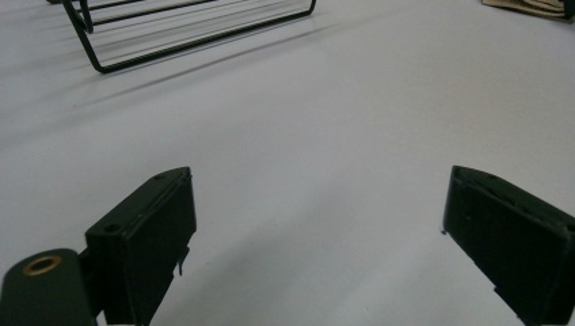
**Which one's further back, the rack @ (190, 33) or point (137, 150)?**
Probably the rack @ (190, 33).

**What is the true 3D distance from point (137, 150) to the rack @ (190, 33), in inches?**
Just about 5.0 inches.

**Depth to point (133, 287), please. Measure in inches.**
Close to 2.4 inches.

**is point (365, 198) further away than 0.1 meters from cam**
Yes.

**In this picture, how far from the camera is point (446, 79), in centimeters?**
Close to 25.3 centimeters.

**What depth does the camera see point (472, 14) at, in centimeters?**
I'd estimate 34.8 centimeters.

